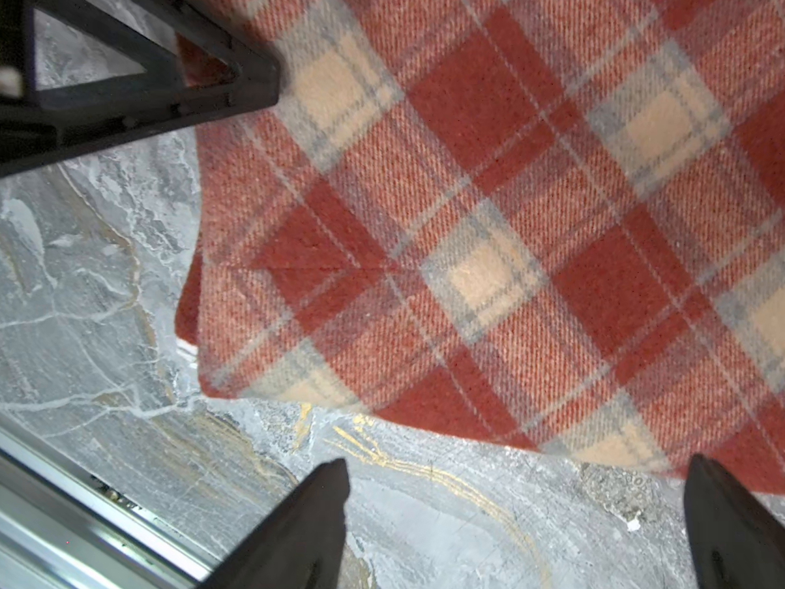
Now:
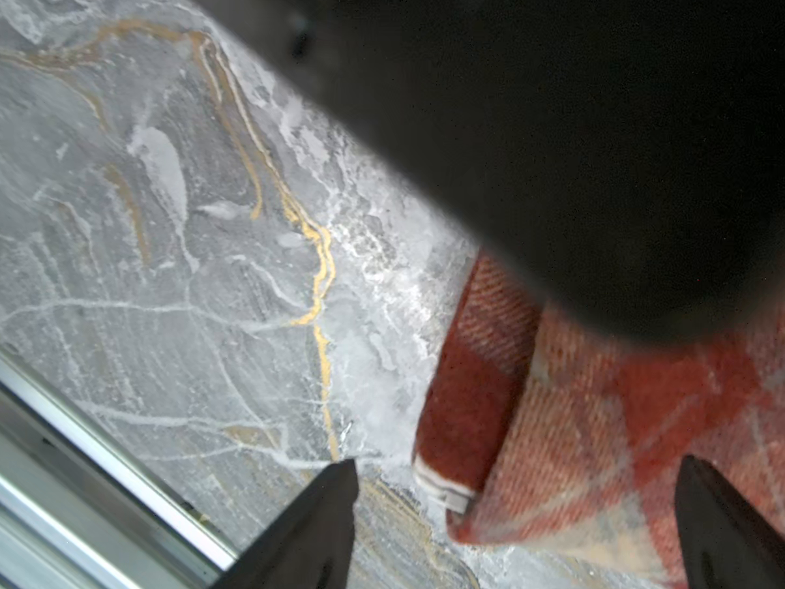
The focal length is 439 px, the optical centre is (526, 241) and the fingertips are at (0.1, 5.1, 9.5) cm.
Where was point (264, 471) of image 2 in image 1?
[128, 426]
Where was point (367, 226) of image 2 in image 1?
[155, 228]
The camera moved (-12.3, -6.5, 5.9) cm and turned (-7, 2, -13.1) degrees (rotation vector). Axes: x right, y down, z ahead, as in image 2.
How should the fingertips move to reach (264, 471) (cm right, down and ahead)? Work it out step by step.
Match in image 1: (128, 426)
Lens distortion: small
With the camera's turn undone = (128, 426) rotated by (7, -2, 13.1) degrees = (86, 276)
Parallax in y = 276 - 471 = -195 px
Pixels from centre = 276 - 241 = 35 px
Depth = (focal length * move down - pixels from centre * move ahead) / parallax = (439 * (-6.5) - 35 * 5.9) / (-195) = (-2853.5 - 206.5) / (-195) = -3060 / (-195) = 15.7 cm
Right of the camera ~ -9.4 cm
Down from the camera ~ 7.7 cm
From the fingertips = (right, down, depth) - fingertips = (-9.4, 7.7, 15.7) - (0.1, 5.1, 9.5) = (-9.5, 2.6, 6.2) cm
Is that point where the fingertips would close? no
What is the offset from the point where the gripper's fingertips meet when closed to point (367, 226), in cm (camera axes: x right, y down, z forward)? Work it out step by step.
Match in image 1: (155, 228)
Lens distortion: small
With the camera's turn undone = (155, 228) rotated by (7, -2, 13.1) degrees = (138, 82)
Parallax in x = 138 - 367 = -229 px
Pixels from centre = 138 - 526 = -388 px
Depth = (focal length * move right - pixels from centre * move ahead) / parallax = (439 * (-12.3) - (-388) * 5.9) / (-229) = (-5399.7 - (-2289.2)) / (-229) = -3110.5 / (-229) = 13.6 cm
Right of the camera = (x - centre x) * depth / focal length = (367 - 526) * 13.6 / 439 = -4.9 cm
Down from the camera = (y - centre y) * depth / focal length = (226 - 241) * 13.6 / 439 = -0.5 cm
From the fingertips = (right, down, depth) - fingertips = (-4.9, -0.5, 13.6) - (0.1, 5.1, 9.5) = (-5.0, -5.6, 4.1) cm
Is that point where the fingertips would close? no
